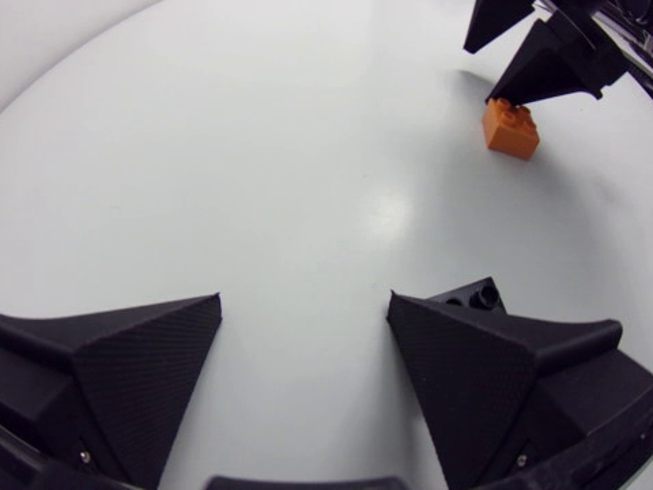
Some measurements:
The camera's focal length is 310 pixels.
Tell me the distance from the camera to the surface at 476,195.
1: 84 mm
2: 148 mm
2
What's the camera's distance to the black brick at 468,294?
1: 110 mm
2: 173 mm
1
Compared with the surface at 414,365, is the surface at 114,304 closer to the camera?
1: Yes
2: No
2
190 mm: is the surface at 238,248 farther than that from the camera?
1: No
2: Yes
1
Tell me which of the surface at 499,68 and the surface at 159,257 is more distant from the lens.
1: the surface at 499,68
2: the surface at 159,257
1
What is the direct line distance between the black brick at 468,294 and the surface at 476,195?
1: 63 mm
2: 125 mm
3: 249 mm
1
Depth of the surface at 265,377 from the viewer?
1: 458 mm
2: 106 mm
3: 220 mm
2
